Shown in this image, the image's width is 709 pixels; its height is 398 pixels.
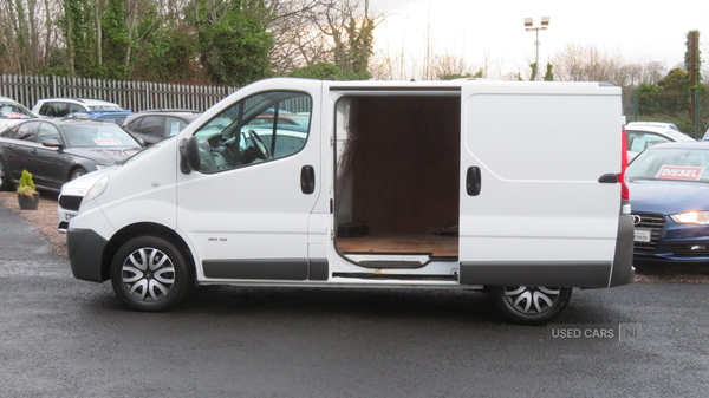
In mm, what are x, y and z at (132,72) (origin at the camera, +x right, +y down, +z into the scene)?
(-8938, -5101, 32156)

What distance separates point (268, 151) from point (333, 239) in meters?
0.92

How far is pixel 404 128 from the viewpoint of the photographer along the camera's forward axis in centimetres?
899

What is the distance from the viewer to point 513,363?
18.9 feet

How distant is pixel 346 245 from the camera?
7.56 meters

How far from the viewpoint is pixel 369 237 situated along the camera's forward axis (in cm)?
817

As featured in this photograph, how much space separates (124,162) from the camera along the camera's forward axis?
775cm

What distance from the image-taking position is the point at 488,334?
6.53m

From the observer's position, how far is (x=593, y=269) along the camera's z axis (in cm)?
643

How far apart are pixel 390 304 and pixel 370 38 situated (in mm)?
29380

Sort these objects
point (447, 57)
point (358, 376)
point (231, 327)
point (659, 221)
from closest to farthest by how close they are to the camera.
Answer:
point (358, 376) → point (231, 327) → point (659, 221) → point (447, 57)

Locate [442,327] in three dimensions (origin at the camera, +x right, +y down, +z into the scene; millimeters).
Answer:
(745, 1089, 6742)

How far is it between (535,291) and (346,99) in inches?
92.8

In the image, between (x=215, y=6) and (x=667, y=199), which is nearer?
(x=667, y=199)

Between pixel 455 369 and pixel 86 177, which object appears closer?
pixel 455 369

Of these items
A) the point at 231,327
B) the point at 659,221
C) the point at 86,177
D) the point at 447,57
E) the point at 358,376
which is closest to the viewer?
the point at 358,376

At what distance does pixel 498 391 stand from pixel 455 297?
286 cm

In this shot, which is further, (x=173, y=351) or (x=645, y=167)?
(x=645, y=167)

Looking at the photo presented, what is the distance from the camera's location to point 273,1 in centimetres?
3566

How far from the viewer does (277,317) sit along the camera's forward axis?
702cm

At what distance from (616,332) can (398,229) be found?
282 centimetres

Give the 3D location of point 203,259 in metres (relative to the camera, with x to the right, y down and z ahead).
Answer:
(-1.28, 0.51, 6.75)

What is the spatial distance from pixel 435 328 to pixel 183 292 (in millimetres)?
2178
